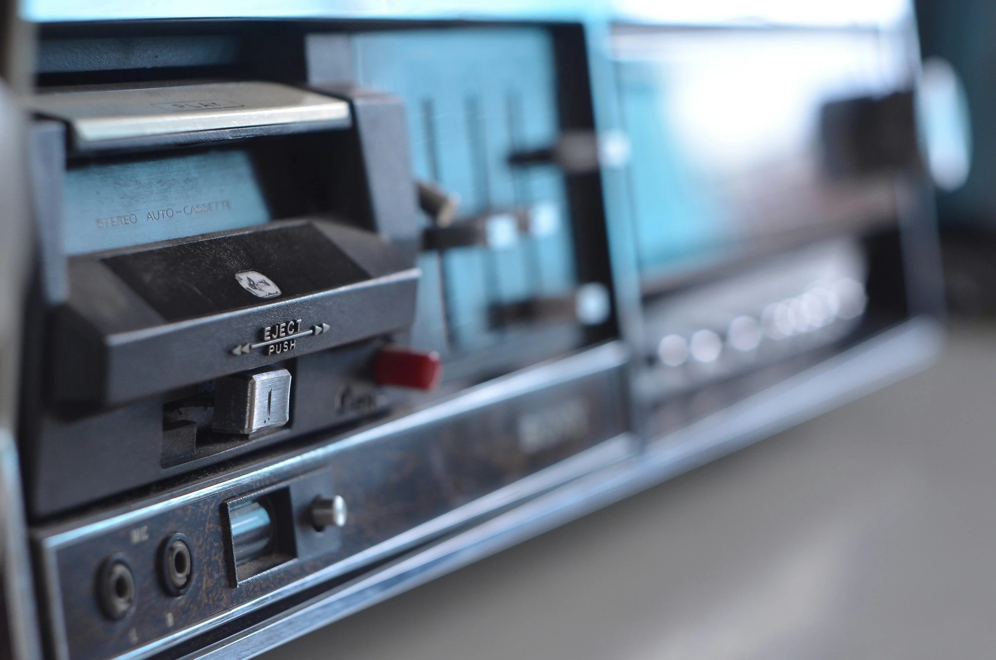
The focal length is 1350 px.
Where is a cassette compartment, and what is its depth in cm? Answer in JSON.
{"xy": [208, 274], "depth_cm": 28.0}
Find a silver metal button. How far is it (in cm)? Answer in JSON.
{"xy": [252, 401], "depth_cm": 28.4}
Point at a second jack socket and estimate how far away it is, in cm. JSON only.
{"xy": [175, 564], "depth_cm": 28.1}
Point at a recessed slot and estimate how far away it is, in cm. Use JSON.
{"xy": [260, 533], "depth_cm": 30.2}
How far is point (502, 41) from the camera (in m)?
0.377
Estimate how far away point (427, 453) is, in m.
0.338
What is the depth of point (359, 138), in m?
0.311
